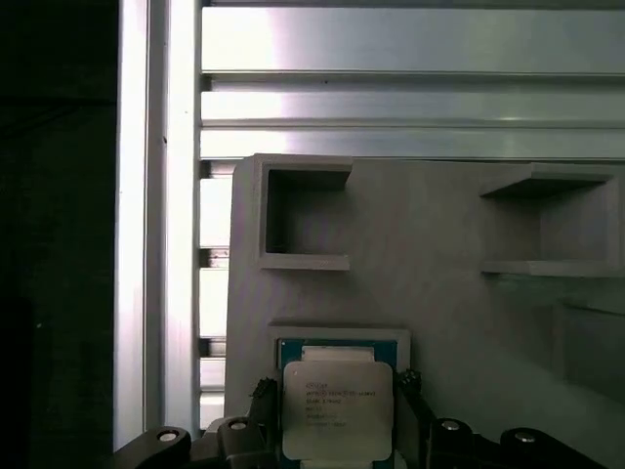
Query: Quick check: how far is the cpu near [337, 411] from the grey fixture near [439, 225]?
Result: Around 8.8 centimetres.
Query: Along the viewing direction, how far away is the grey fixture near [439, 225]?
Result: Its depth is about 16.9 centimetres.
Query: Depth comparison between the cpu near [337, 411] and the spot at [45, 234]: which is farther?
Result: That would be the spot at [45, 234].
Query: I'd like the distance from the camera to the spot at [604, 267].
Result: It's about 12.9 centimetres away.
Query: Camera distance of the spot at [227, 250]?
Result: 17.6 centimetres from the camera.
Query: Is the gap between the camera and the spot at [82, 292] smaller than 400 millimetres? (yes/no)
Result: no
